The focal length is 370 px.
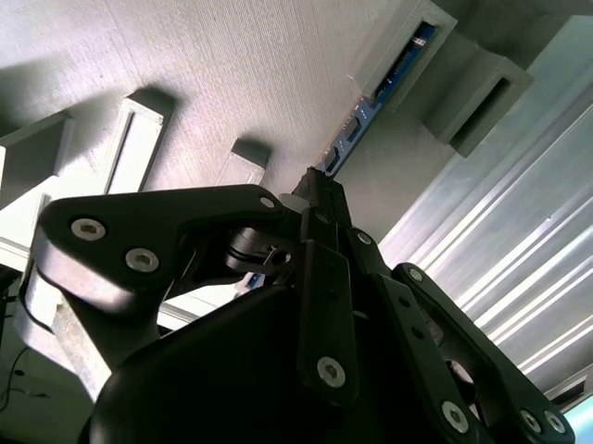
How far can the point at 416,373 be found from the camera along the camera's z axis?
7.4 centimetres

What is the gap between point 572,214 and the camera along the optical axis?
18.9cm

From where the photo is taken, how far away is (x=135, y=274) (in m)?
0.071

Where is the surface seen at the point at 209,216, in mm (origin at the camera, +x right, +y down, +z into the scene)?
(-22, -1, 97)

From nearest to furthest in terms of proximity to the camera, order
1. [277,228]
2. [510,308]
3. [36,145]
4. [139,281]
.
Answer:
[139,281] < [277,228] < [36,145] < [510,308]

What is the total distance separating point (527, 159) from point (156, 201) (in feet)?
0.554

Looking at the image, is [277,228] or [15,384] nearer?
[277,228]

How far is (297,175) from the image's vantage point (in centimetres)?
17.5

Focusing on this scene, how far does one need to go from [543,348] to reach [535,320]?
30 mm

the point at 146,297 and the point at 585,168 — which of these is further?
the point at 585,168

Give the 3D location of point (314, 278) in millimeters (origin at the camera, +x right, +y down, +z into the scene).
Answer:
(5, 14, 89)

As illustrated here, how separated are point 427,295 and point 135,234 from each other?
88 millimetres

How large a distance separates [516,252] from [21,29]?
257mm

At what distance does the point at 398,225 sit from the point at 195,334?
0.146m

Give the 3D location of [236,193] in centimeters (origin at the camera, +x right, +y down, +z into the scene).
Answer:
(-1.8, -0.8, 11.3)

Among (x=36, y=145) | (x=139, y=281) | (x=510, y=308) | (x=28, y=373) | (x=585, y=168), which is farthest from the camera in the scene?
(x=28, y=373)

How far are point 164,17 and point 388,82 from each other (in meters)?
0.089

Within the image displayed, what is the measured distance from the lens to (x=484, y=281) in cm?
21.4

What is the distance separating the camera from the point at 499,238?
19.8 cm

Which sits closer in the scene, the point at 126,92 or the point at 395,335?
the point at 395,335

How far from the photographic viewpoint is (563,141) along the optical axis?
16.8 cm

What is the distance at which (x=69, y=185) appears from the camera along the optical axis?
0.182 m

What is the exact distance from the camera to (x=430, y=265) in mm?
209
